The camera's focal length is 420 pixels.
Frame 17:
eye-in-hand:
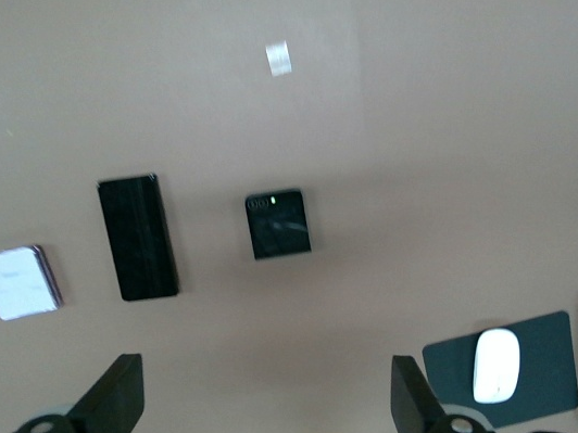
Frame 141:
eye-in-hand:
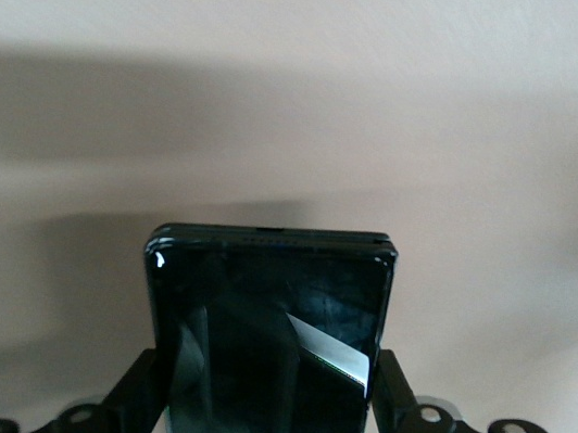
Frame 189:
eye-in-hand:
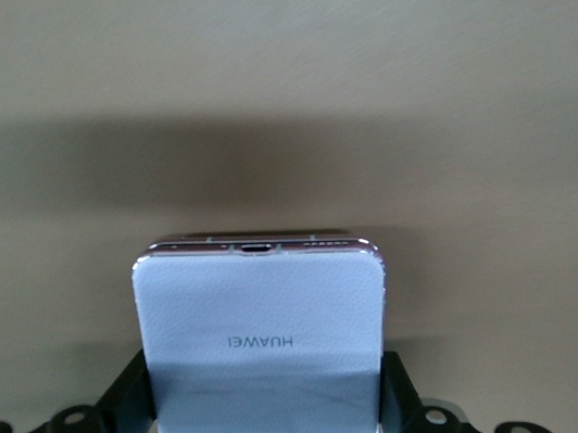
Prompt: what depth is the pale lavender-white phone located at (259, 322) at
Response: 122 millimeters

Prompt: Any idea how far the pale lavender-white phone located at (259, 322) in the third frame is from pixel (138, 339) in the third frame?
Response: 56 millimeters

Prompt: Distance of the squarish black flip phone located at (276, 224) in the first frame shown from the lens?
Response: 526 millimeters

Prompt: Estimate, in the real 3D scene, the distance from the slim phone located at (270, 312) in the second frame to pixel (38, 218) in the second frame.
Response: 84 millimeters

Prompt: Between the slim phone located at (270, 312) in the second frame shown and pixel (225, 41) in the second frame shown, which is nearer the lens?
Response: the slim phone located at (270, 312) in the second frame shown

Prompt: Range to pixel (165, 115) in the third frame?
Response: 129 millimeters

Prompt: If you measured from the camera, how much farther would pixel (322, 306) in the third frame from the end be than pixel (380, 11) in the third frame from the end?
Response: 93 millimeters

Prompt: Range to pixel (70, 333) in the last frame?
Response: 151 millimeters

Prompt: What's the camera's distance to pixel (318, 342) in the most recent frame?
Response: 124 millimeters

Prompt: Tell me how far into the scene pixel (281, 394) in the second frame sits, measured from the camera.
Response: 136 millimeters

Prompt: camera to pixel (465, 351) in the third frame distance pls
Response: 161 millimeters

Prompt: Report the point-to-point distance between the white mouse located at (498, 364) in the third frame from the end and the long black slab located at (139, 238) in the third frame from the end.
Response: 504 millimeters

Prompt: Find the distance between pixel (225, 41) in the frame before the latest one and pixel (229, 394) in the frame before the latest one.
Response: 118 millimeters

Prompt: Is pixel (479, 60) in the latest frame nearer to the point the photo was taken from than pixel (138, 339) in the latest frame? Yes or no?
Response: yes

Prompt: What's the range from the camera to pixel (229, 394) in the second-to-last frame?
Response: 136 millimeters

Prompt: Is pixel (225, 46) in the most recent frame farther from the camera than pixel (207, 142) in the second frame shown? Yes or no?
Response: no

